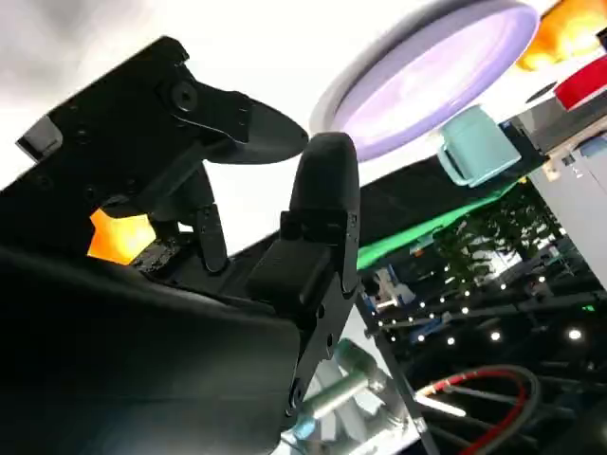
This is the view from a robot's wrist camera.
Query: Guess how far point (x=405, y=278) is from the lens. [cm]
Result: approximately 422.8 centimeters
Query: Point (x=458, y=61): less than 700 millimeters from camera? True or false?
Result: true
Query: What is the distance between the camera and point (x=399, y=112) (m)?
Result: approximately 0.378 meters
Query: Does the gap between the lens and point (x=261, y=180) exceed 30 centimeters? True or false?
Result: true
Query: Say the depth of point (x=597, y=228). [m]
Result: approximately 2.216 meters
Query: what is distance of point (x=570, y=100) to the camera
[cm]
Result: approximately 68.3 centimeters
